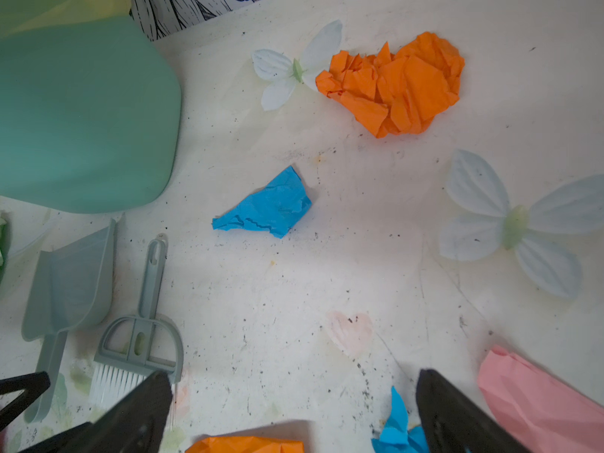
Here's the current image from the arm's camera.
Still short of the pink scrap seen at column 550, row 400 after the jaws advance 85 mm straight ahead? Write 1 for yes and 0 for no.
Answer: 0
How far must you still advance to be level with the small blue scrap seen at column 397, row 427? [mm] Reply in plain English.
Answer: The approach-axis offset between the TCP and the small blue scrap seen at column 397, row 427 is 32 mm.
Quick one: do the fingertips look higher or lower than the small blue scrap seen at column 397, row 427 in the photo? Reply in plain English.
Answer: In the photo, the fingertips appear higher than the small blue scrap seen at column 397, row 427.
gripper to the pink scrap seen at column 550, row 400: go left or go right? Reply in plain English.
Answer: To reach the pink scrap seen at column 550, row 400, the hand has to go right.
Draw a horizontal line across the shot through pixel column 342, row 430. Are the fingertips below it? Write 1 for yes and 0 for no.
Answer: 0.
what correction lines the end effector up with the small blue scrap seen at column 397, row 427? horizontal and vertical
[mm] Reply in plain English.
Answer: The end effector points straight at the small blue scrap seen at column 397, row 427 after shifting 68 mm to the right and 87 mm down.
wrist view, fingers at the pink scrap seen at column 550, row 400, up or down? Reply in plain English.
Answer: To aim directly at the pink scrap seen at column 550, row 400, the end effector must shift, in its own camera frame, down.
